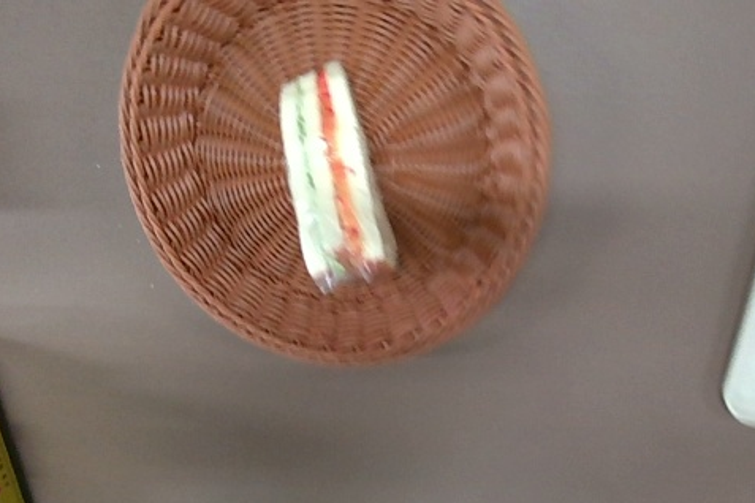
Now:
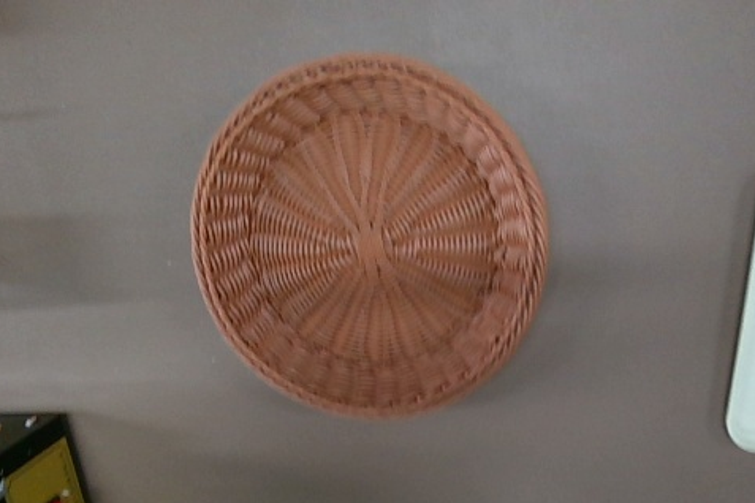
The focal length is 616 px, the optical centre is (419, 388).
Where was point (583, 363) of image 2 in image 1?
[573, 314]
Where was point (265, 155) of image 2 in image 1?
[213, 37]
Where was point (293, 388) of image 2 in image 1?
[241, 324]
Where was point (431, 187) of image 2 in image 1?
[414, 93]
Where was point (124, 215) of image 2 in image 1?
[40, 102]
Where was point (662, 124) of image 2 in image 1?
[694, 34]
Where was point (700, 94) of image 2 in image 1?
out of view
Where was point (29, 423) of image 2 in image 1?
out of view
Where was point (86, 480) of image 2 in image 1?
[5, 414]
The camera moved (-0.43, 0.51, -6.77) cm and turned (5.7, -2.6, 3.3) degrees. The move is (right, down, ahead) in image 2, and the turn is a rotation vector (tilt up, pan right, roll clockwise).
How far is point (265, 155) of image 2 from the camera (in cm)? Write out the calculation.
In image 1: (213, 37)
Lens distortion: small
With the camera's turn undone = (213, 37) rotated by (-5.7, 2.6, -3.3) degrees = (236, 129)
Shift in x = 236 - 265 = -29 px
Pixels from centre = 236 - 419 = -183 px
Depth = (focal length * move right - pixels from centre * move ahead) / shift = (616 * (-0.43) - (-183) * (-6.77)) / (-29) = (-264.88 - 1238.91) / (-29) = -1503.79 / (-29) = 51.9 cm
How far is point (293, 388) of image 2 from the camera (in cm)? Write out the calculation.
In image 1: (241, 324)
Lens distortion: small
With the camera's turn undone = (241, 324) rotated by (-5.7, 2.6, -3.3) degrees = (270, 395)
Shift in x = 270 - 293 = -23 px
Pixels from centre = 270 - 419 = -149 px
Depth = (focal length * move right - pixels from centre * move ahead) / shift = (616 * (-0.43) - (-149) * (-6.77)) / (-23) = (-264.88 - 1008.73) / (-23) = -1273.61 / (-23) = 55.4 cm
